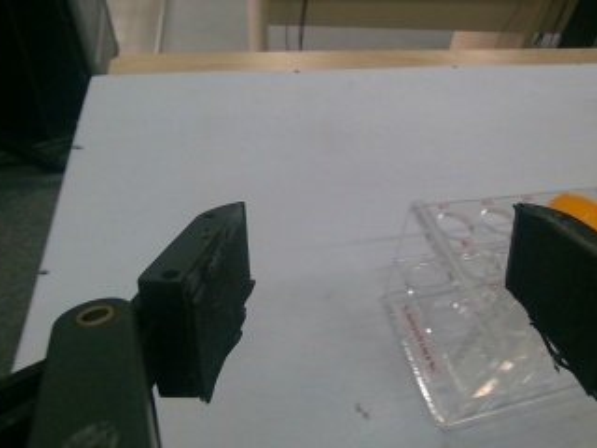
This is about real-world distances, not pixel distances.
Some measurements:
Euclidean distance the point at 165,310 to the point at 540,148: 39.4 centimeters
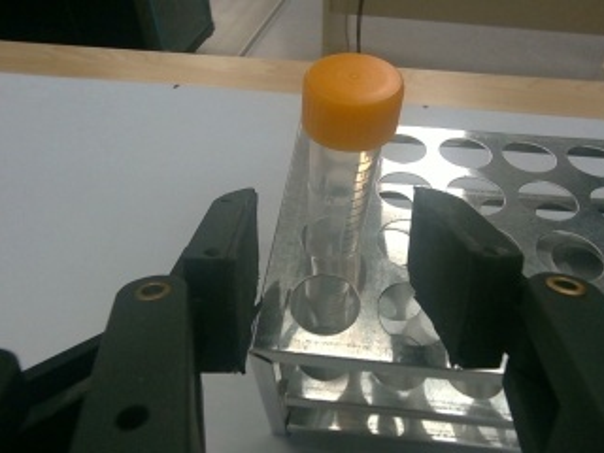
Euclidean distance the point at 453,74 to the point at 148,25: 129.2 centimeters
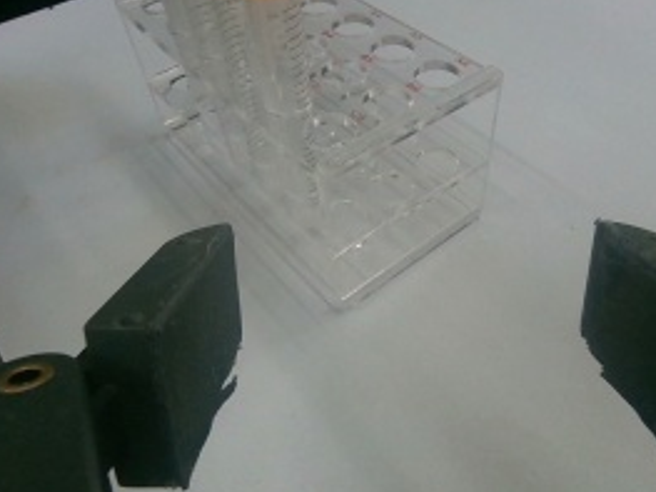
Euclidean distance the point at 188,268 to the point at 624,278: 6.9 centimeters
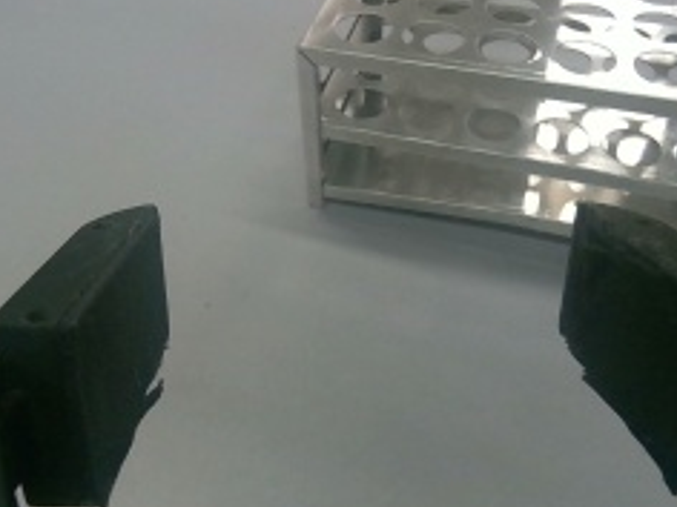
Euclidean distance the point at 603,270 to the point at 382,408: 11.7 centimeters
